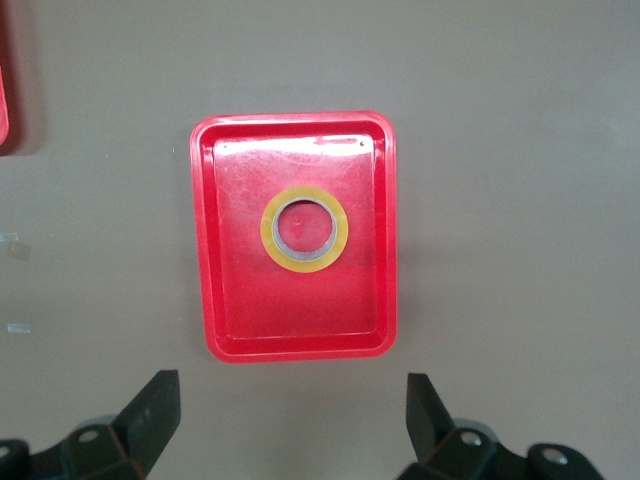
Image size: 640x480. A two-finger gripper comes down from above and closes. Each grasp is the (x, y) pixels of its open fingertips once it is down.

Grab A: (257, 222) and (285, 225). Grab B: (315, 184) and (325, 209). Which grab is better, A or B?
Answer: A

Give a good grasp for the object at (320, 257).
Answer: [[323, 230], [352, 234]]

